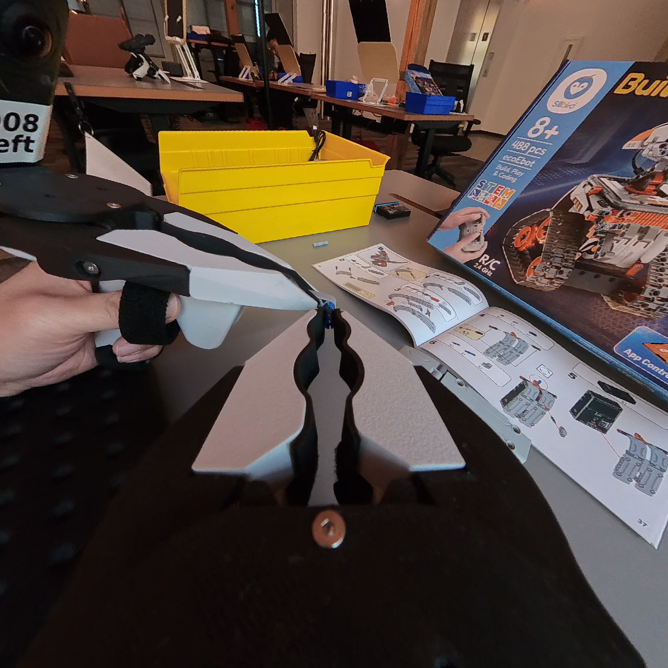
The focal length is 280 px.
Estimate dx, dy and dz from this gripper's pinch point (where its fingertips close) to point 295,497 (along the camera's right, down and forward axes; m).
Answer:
(-0.022, 0.111, 0.014)

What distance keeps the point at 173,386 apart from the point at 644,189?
1.366 ft

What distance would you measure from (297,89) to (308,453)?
11.138 ft

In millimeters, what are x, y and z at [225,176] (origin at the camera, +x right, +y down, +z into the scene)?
(-123, -179, 317)

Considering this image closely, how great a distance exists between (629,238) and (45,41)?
0.387 m

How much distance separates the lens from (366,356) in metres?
0.098

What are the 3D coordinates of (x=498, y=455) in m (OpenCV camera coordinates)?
(0.039, 0.029, 0.067)

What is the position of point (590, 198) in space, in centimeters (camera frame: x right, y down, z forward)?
(23.6, -12.4, 25.7)

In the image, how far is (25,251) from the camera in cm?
11.2

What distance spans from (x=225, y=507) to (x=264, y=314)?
244 millimetres

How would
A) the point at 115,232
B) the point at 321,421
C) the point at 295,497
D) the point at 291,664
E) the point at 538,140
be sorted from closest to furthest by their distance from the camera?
the point at 291,664, the point at 115,232, the point at 295,497, the point at 321,421, the point at 538,140

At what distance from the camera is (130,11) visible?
4.837 meters

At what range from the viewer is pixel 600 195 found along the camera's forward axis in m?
0.253

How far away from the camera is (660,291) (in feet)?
0.708

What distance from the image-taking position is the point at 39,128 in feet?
0.450

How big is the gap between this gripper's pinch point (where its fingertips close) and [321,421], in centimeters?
9.3

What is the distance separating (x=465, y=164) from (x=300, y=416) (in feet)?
17.056

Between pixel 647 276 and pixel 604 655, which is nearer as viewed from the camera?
pixel 604 655

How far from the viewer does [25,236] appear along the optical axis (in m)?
0.109

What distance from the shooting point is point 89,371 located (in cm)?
19.9

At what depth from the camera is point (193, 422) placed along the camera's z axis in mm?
75

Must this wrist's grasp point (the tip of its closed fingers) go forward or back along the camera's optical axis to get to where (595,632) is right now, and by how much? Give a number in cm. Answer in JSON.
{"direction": "back", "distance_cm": 11.1}

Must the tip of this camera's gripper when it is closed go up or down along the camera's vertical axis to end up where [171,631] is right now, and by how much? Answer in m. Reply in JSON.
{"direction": "down", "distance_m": 0.055}

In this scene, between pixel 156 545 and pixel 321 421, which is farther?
pixel 321 421

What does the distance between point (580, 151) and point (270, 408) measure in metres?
0.376

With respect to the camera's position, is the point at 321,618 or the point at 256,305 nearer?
the point at 321,618

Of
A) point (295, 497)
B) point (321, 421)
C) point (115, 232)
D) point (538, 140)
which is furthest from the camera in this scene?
point (538, 140)
